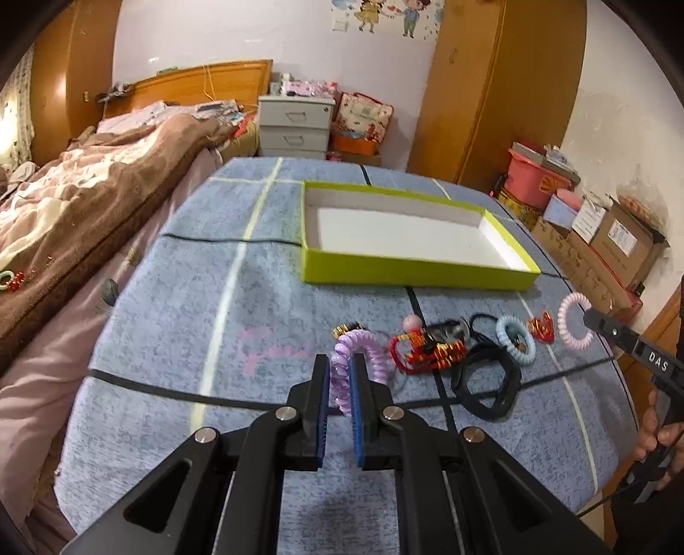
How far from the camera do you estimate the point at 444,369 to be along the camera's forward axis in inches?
6.91

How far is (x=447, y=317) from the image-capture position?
0.214 m

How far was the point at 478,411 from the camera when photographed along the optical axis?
0.145 meters

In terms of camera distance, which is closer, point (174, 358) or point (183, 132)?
point (174, 358)

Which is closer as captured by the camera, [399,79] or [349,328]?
[349,328]

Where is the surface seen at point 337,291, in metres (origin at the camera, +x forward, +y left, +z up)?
(0.218, 0.001, 0.002)

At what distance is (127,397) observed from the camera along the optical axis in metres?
0.116

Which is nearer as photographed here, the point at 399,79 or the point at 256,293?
the point at 256,293

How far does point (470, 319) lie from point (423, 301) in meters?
0.048

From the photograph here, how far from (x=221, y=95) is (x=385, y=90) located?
108.9 cm

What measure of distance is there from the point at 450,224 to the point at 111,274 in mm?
569

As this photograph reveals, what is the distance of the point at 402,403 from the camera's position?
153 mm

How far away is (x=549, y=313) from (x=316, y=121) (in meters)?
1.332

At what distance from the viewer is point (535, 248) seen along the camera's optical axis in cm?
36.5

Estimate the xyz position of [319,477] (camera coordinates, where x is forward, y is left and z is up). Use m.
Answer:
(0.114, 0.010, -0.097)

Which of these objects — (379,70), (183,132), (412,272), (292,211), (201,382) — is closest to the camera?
(201,382)

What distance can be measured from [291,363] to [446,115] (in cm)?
149.2

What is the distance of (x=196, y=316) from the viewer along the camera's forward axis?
0.574ft

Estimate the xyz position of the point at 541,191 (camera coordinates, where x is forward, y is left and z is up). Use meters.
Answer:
(0.833, -0.898, 0.455)

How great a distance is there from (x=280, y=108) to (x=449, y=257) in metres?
1.268

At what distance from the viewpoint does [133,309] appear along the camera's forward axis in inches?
6.49

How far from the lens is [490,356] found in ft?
0.597

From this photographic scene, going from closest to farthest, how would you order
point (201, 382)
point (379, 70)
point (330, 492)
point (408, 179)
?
point (330, 492) → point (201, 382) → point (408, 179) → point (379, 70)
